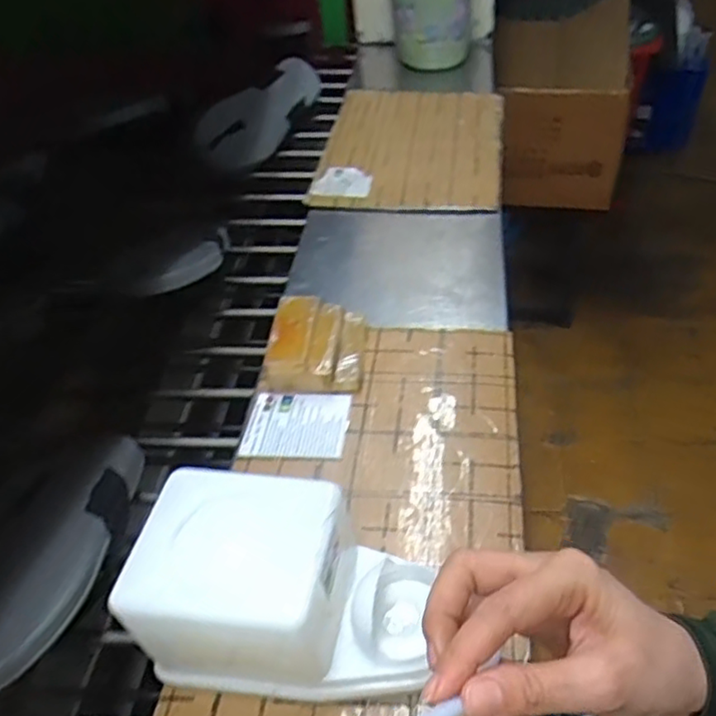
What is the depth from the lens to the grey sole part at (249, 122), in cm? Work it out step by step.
Edges: (202, 157), (320, 79)
True size across the view ≈ 22.9 cm
Apparent size = √((320 - 202)² + (157 - 79)²) = 141 px
Focal length ≈ 650 px
Distance = focal length · true size / apparent size = 650 · 22.9 / 141 = 105.6 cm
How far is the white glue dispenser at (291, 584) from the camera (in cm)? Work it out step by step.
Edges: (115, 582), (433, 582)
True size across the view ≈ 19.8 cm
Apparent size = 433 - 115 = 318 px
Distance = focal length · true size / apparent size = 650 · 19.8 / 318 = 40.5 cm
